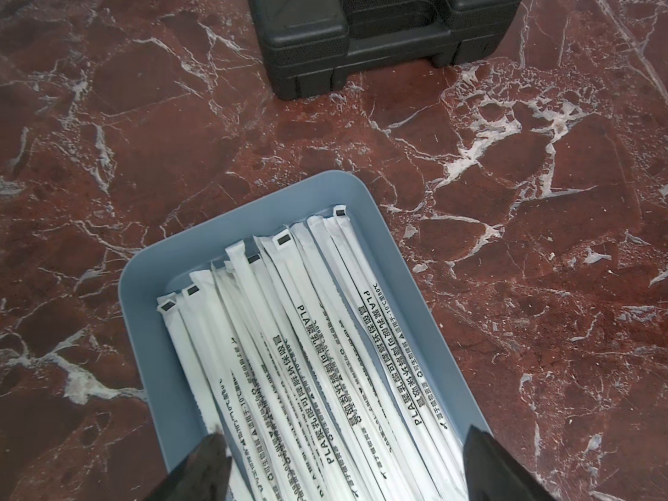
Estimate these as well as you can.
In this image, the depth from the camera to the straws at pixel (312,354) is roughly 23.3 cm.
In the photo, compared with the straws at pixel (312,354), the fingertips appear lower.
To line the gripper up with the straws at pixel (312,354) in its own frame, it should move 2.5 cm to the left and 7.0 cm down.
